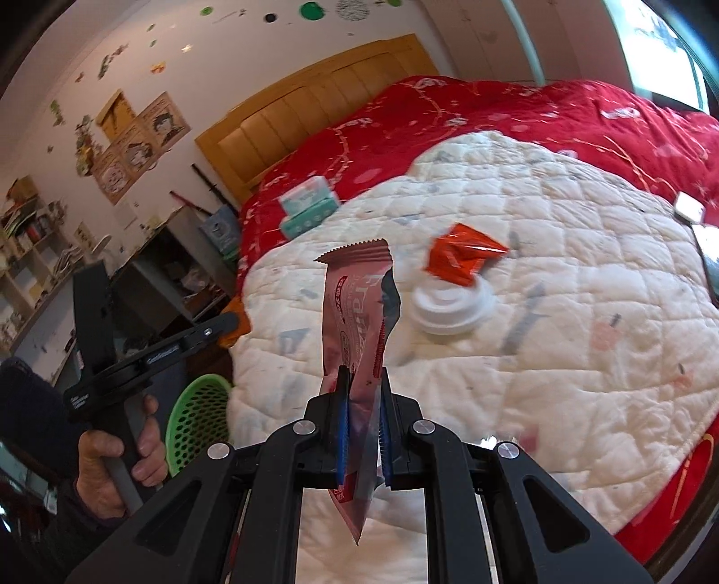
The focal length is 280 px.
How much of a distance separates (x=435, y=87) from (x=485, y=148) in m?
1.148

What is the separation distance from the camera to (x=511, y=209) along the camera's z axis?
1.152 ft

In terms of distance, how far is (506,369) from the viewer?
0.658ft

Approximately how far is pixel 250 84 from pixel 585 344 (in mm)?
2096

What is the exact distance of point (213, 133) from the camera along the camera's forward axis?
1345mm

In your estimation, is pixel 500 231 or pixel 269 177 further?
pixel 269 177

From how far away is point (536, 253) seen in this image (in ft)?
0.898

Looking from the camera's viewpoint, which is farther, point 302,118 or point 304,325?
point 302,118

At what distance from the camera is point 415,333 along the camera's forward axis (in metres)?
0.288

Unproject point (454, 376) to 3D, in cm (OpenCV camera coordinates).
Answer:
(8.3, 6.1, 22.5)

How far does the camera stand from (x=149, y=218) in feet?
5.057

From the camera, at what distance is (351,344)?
4.36 inches

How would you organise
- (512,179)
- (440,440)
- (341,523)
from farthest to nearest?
(512,179)
(341,523)
(440,440)

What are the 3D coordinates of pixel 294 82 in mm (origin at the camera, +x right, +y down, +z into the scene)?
(-419, -1450, 1324)

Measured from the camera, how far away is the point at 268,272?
0.551 meters

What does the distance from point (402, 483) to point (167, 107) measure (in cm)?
221.7

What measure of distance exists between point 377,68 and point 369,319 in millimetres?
2093
